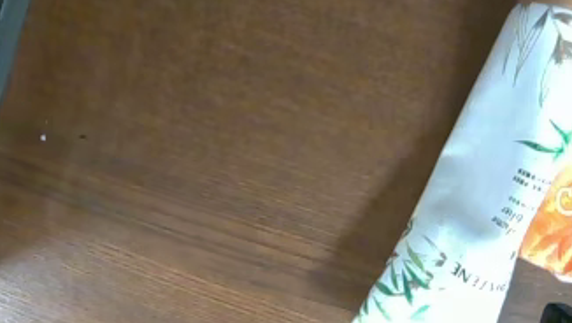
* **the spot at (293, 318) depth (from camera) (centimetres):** 31
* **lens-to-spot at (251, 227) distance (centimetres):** 30
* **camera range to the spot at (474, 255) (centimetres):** 26
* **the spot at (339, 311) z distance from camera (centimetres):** 30
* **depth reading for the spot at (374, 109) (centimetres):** 29
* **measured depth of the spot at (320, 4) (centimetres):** 29
